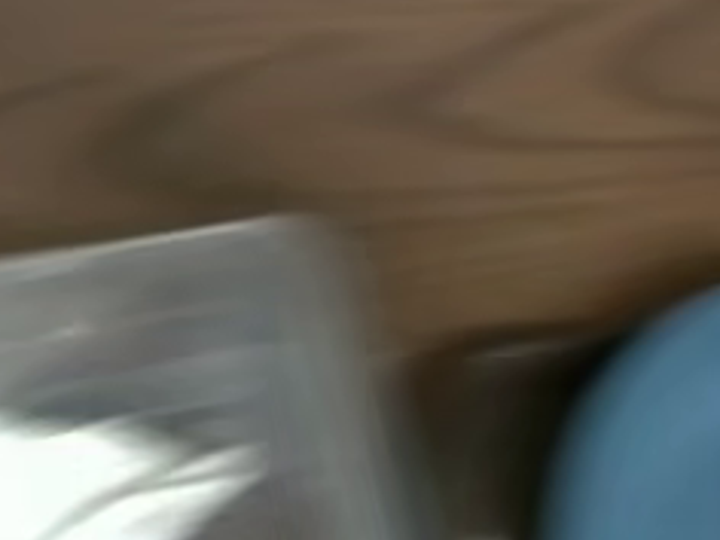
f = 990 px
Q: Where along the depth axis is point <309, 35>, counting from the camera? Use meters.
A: Seen from the camera, point <309, 35> lies at a depth of 0.398 meters.
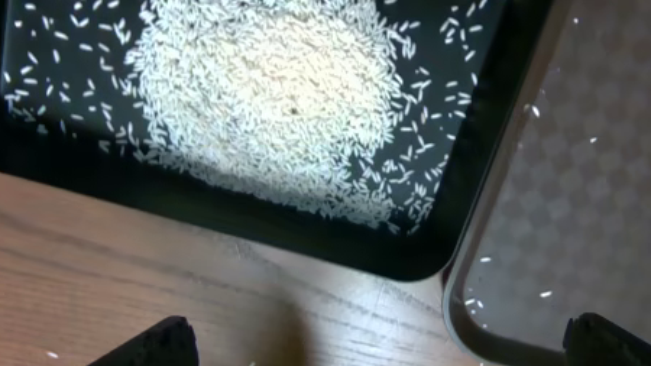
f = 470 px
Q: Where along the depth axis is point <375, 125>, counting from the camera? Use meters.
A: Seen from the camera, point <375, 125> lies at a depth of 0.260 meters.
